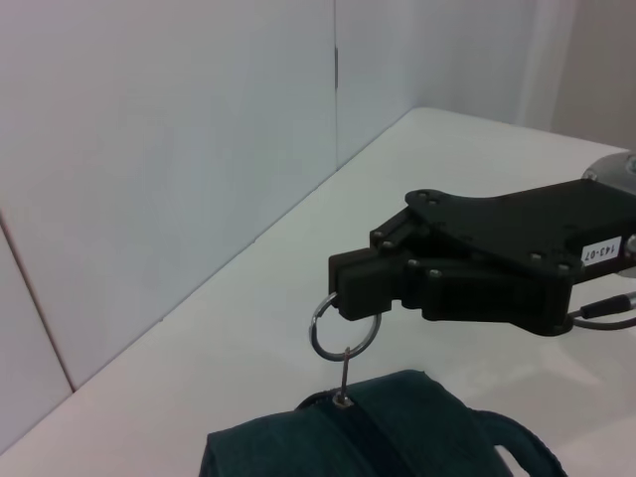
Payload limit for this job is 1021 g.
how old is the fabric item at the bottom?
Can't tell its age from a photo.
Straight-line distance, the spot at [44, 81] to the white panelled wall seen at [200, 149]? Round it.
15 centimetres
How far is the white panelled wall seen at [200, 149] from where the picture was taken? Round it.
48 centimetres
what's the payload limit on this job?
The payload limit is 1021 g.
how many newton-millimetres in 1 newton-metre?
1 newton-metre is 1000 newton-millimetres.
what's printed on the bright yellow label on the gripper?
The label isn't yellow, it's white, and it appears to read 143-07 upside down.
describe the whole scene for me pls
A black gripper reaches in from the right, with a metal ring at its tip. Below the ring is a dark green fabric item with a strap, over a pale surface. Light panelled walls run along the left and back.
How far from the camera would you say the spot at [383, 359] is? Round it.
47 centimetres
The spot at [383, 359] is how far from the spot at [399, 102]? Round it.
41 centimetres
